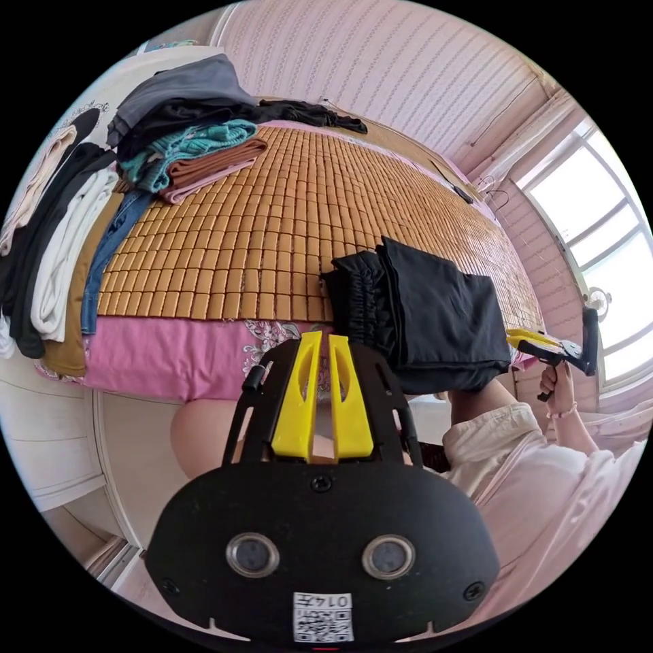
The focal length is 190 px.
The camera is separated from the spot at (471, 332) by 38.8 cm.
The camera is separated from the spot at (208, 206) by 31.0 cm.
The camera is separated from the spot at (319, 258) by 35.0 cm.
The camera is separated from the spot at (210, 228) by 29.6 cm.
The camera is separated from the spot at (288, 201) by 37.1 cm.
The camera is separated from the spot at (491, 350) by 40.6 cm.
